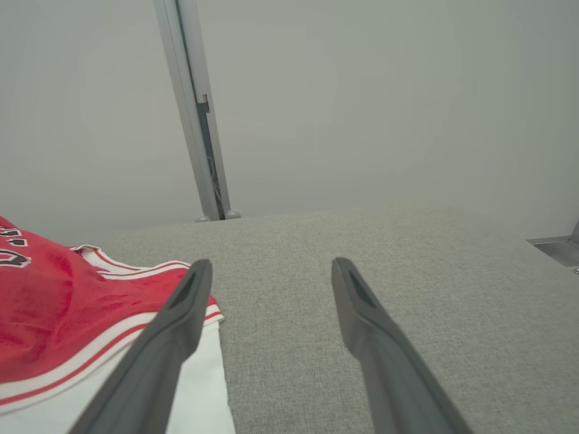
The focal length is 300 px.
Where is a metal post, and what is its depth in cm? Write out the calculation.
Location: (195, 120)
Endpoints: (178, 112), (214, 105)
Size in the image = √((214 − 178)² + (112 − 105)²) = 37 px
True size ≈ 7.4 cm
Depth = focal length × true size / size in the image = 300 × 7.4 / 37 = 60.0 cm
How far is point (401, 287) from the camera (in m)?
0.259
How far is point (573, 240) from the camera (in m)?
0.793
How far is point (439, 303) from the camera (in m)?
0.240
